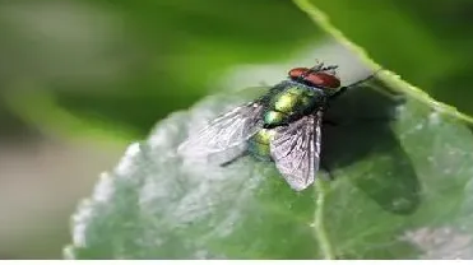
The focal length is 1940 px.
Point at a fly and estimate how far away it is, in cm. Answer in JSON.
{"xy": [276, 126], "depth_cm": 13.2}
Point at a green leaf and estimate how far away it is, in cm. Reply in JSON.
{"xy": [333, 217], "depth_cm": 13.1}
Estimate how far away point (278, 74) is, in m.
0.135
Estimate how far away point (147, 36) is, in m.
0.140
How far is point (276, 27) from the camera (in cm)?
13.8
